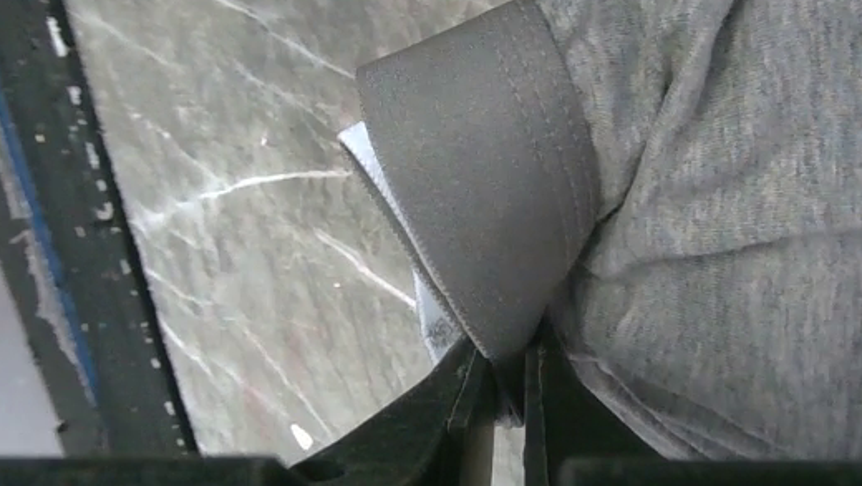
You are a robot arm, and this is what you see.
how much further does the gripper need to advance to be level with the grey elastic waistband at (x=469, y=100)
The forward offset of the grey elastic waistband at (x=469, y=100) from the gripper's fingertips along the tool axis is 0.8 cm.

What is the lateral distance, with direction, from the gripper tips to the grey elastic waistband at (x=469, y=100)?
Lining my fingers up with the grey elastic waistband at (x=469, y=100) takes a sideways move of 0.5 cm to the left.

